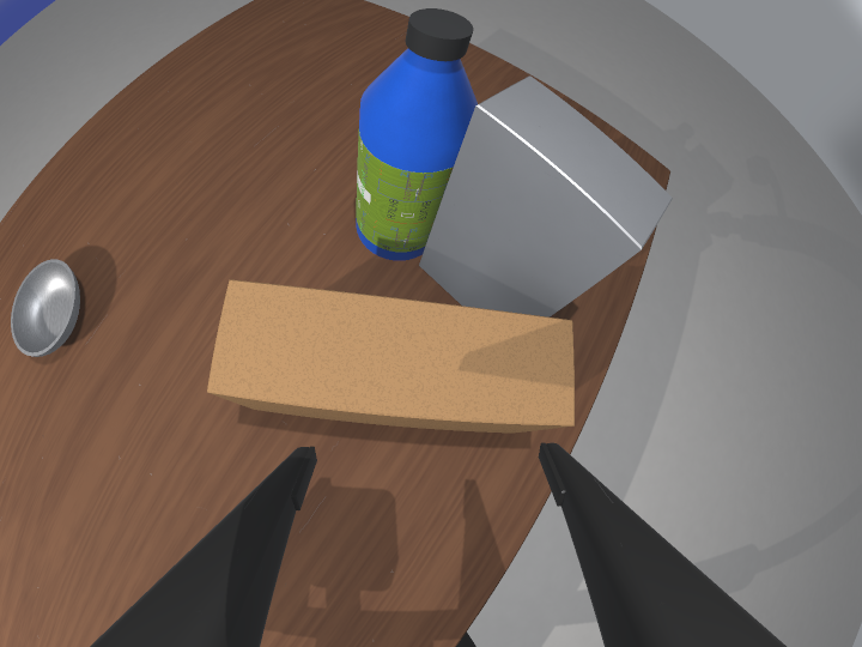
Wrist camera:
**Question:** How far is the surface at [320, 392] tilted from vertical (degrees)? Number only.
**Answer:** 90

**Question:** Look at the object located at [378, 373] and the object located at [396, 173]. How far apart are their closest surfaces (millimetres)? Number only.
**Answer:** 68

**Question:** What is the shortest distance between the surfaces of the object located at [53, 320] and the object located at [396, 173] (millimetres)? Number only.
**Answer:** 243

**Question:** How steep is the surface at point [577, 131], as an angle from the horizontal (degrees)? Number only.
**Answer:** 0

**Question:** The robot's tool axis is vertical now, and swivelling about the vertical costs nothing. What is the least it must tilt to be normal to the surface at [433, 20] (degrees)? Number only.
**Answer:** 0

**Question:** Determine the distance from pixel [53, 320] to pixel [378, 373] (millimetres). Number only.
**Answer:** 310

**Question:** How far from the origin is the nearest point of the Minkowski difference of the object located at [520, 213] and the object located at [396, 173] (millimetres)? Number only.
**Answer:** 4

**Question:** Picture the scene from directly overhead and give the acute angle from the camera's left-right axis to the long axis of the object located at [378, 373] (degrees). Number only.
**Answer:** 4

